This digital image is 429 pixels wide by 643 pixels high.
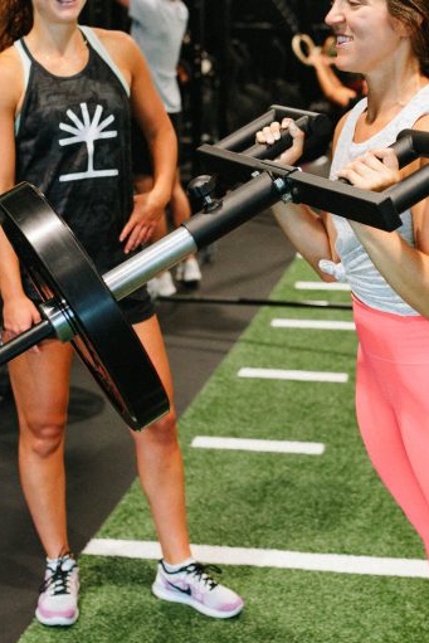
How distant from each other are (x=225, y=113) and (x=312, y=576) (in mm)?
5361

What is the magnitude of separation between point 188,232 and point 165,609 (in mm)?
1565

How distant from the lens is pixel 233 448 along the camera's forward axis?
343cm

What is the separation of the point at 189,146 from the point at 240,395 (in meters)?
3.49

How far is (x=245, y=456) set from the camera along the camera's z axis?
11.1ft

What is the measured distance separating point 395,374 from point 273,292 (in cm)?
366

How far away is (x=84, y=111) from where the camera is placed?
85.3 inches

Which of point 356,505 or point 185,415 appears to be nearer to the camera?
point 356,505

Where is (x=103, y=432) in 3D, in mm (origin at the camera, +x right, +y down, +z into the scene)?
(-361, 359, 3602)

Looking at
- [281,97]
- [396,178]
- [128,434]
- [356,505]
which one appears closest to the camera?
[396,178]

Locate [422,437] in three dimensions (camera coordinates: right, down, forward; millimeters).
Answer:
(325, 181, 1675)

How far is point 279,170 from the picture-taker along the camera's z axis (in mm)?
1184

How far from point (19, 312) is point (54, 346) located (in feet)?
0.38

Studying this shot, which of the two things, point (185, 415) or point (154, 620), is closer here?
point (154, 620)

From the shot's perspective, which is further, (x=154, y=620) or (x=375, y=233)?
(x=154, y=620)

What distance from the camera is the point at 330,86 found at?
629 centimetres

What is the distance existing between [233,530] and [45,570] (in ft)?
1.67

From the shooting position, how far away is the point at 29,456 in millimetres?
2360

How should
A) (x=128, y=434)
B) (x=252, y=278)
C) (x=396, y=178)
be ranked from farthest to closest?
(x=252, y=278) > (x=128, y=434) > (x=396, y=178)

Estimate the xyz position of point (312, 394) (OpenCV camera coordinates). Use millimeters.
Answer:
(359, 263, 3908)

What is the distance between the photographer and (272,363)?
4.26 metres

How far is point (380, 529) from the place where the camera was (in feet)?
9.42

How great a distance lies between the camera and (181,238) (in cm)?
115
